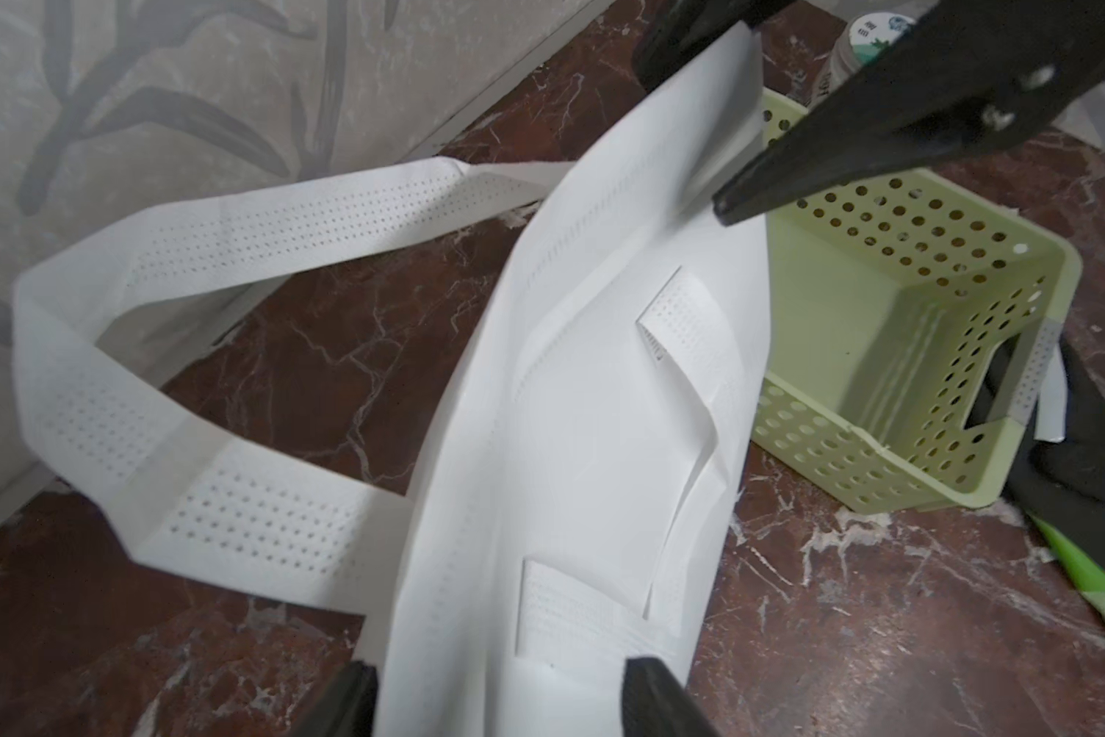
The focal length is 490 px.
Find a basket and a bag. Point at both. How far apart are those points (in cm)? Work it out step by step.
Basket: at (916, 277), depth ≈ 40.2 cm
Bag: at (538, 565), depth ≈ 12.3 cm
Offset in the image plane ≈ 35.7 cm
Depth offset = 40.2 − 12.3 = 27.9 cm
Straight-line distance = √(offset in the image plane² + depth offset²) = √(35.7² + 27.9²) = 45.3 cm
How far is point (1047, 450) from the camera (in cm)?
35.0
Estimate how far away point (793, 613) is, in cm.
32.5
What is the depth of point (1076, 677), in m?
0.312
